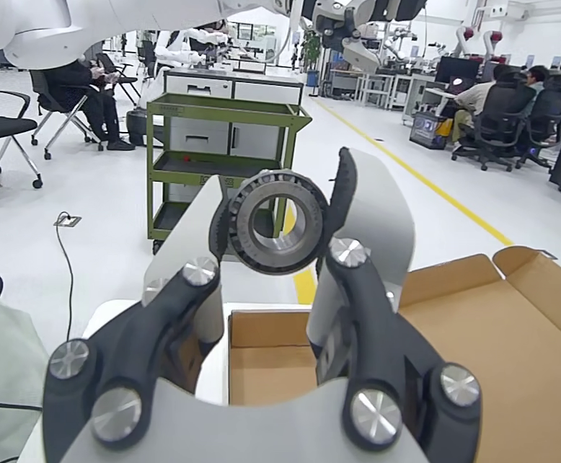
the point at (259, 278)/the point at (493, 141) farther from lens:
The point at (493, 141)
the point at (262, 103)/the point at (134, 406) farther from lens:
The point at (262, 103)
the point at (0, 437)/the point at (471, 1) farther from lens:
The point at (471, 1)
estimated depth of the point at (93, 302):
1.3 m
